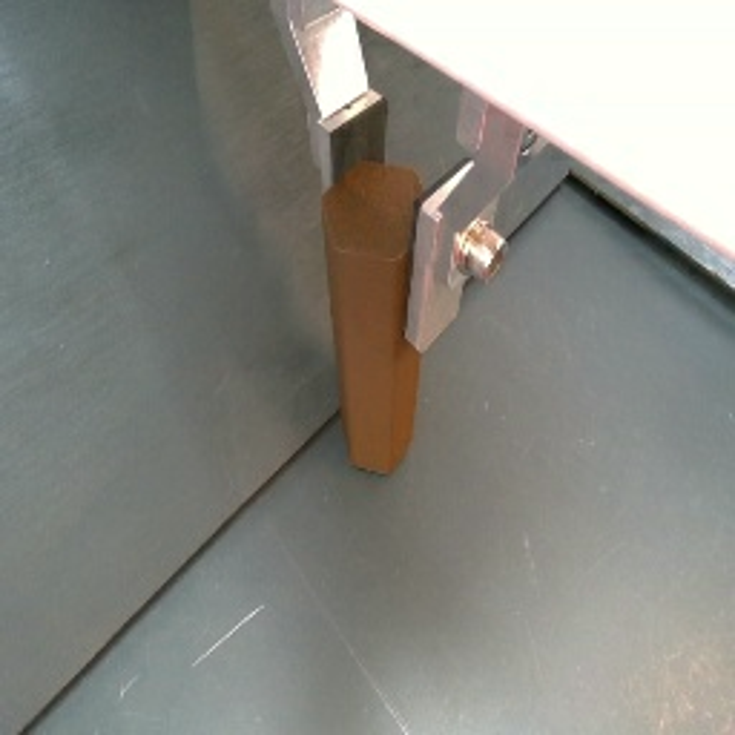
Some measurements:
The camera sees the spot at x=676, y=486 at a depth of 21 cm.
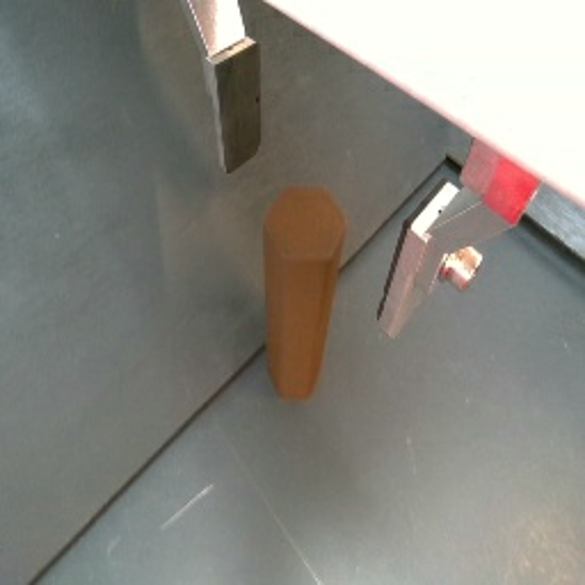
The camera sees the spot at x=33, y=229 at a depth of 15 cm.
